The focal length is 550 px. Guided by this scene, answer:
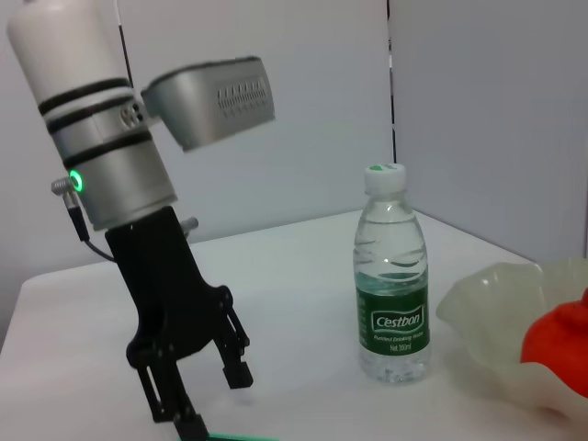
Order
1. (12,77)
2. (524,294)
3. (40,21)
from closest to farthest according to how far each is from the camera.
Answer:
1. (40,21)
2. (524,294)
3. (12,77)

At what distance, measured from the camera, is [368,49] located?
0.886m

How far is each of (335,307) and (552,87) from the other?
1.080 ft

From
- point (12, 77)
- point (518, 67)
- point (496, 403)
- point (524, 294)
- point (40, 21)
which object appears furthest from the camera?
point (12, 77)

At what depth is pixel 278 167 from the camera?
2.944 feet

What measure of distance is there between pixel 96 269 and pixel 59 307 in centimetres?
11.8

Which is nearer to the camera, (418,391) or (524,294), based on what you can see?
(418,391)

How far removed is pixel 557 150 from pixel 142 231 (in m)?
0.467

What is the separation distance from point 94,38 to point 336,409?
0.317 m

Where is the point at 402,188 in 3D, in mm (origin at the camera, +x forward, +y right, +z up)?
(429, 79, 25)

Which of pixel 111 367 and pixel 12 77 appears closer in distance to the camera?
pixel 111 367

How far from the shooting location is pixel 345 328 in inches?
22.28

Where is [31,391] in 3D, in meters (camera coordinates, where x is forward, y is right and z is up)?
(0.510, -0.244, -0.155)

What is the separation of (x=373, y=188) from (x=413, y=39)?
0.482 meters

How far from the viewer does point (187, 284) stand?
0.360m

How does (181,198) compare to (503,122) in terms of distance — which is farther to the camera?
(181,198)

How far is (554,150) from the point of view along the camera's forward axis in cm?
61.1

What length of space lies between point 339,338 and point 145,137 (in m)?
0.292

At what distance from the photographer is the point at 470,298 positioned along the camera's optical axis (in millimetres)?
505

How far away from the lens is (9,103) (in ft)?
2.458

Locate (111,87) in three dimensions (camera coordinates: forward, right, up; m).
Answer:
(0.331, -0.111, 0.079)

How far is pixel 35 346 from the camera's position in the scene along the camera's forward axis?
596mm

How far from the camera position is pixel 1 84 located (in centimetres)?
74.0
